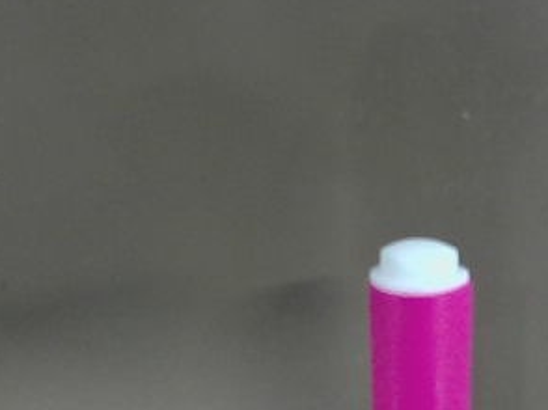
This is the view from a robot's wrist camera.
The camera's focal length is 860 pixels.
### Work out how far point (386, 254) is from the camera's viewpoint.
About 5.4 in

### Give me the range from the camera to point (220, 6).
About 6.1 in

### In this image, is point (535, 228) over 3 in away from the camera?
Yep

### How far off is point (81, 237) from point (170, 19)?
About 1.7 in

### How far would I have to move to get from point (386, 254) to point (498, 332) in a straight line?
About 1.4 in

### Please report the distance between the lens and point (81, 237).
About 6.5 in

### What distance is point (170, 19) from the camera at?
About 6.1 in

### In the actual world, point (220, 6) is how far from point (535, 228)?
About 2.7 in

